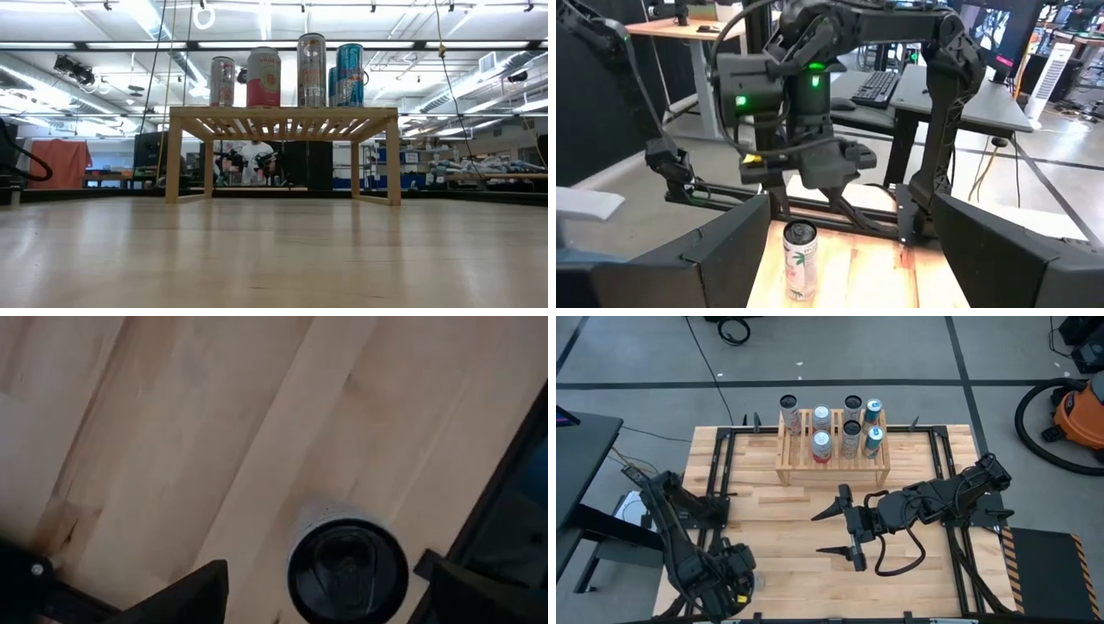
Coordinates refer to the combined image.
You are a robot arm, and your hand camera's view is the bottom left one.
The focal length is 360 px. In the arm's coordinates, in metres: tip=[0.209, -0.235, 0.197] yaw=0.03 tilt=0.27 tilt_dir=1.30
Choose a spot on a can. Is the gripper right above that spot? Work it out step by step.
Can: pixel (346, 576)
Going straight down, the gripper lands at: (315, 549)
Error right in the picture: about 0.015 m
Error up in the picture: about -0.012 m
Picture right, in the arm's axes = (cos(yaw), sin(yaw)) = (cos(0.03), sin(0.03)) = (1.000, 0.030)
Picture up, in the arm's axes = (-sin(yaw), cos(yaw)) = (-0.030, 1.000)
Move = error right * picture right + error up * picture up = 0.015 * (1.000, 0.030) + (-0.012) * (-0.030, 1.000) = (0.015, -0.012) m
Goal = tip + move = (0.209, -0.235) + (0.015, -0.012) = (0.224, -0.247) m
Distance to move = sqrt(0.015^2 + (-0.012)^2) = 0.019 m
Lined up (within 0.02 m)? 0.019 < 0.02, so yes
